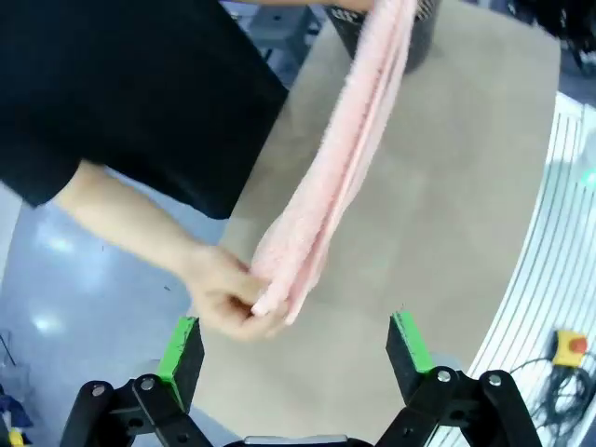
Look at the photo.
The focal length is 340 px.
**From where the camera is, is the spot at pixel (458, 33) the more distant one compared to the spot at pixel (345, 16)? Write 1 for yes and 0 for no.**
1

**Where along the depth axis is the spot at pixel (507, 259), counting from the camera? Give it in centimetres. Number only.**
57.4

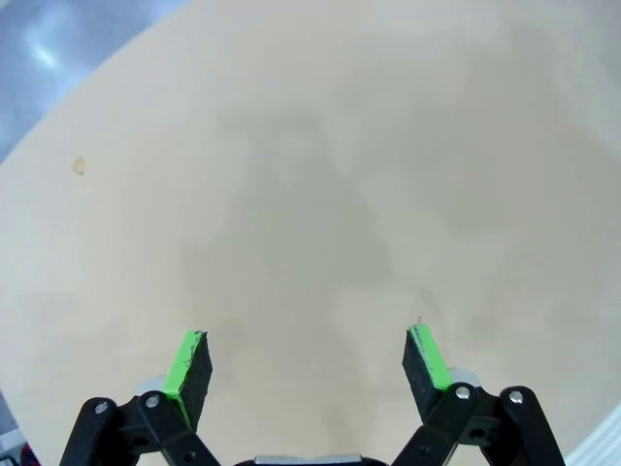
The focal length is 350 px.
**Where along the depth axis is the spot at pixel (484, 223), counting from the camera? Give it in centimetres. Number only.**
25.5

